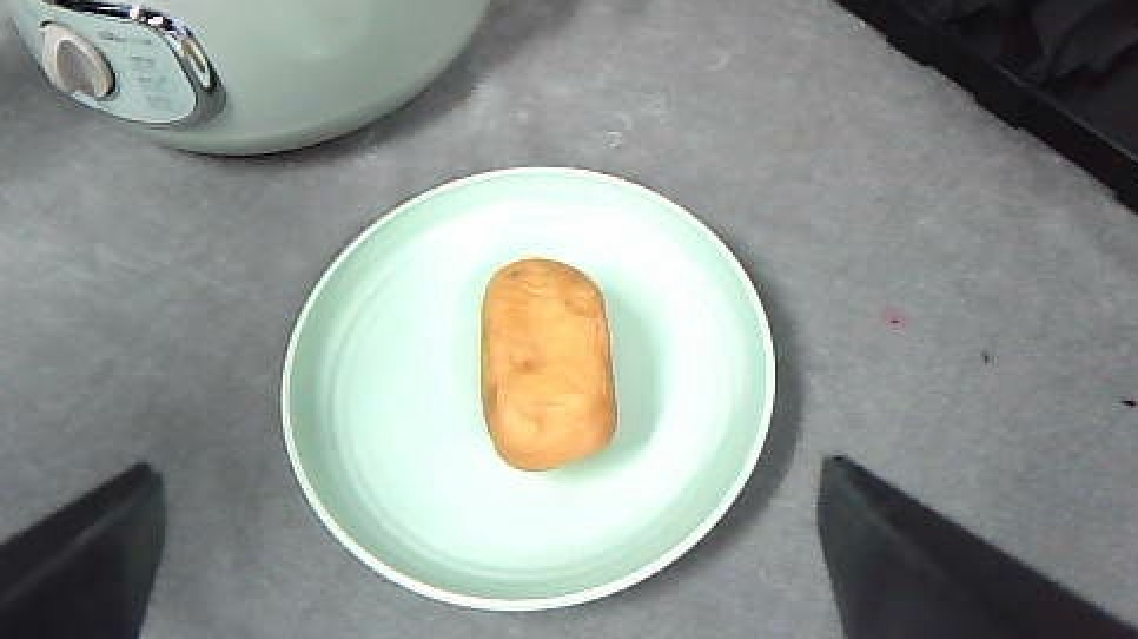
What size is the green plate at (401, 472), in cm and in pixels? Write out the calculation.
Physical size ≈ 19.6 cm
Edge pixels: (283, 389), (773, 389)
Apparent size = 773 − 283 = 490 px
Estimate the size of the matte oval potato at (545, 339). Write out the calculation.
Physical size ≈ 8.5 cm
Edge pixels: (541, 259), (553, 468)
Apparent size = √((553 − 541)² + (468 − 259)²) = 209 px
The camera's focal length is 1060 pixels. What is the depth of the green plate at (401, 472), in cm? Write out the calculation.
Depth = focal length × physical size / apparent size = 1060 × 19.6 / 490 = 42.4 cm
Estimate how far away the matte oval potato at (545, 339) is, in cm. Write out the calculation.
Depth = focal length × physical size / apparent size = 1060 × 8.5 / 209 = 43.1 cm
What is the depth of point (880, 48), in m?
0.536
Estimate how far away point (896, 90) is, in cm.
51.8
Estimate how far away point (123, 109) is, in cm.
49.4
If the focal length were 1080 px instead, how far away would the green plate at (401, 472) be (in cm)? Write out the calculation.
Depth = focal length × physical size / apparent size = 1080 × 19.6 / 490 = 43.2 cm
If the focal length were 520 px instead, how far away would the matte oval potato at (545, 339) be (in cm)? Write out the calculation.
Depth = focal length × physical size / apparent size = 520 × 8.5 / 209 = 21.1 cm
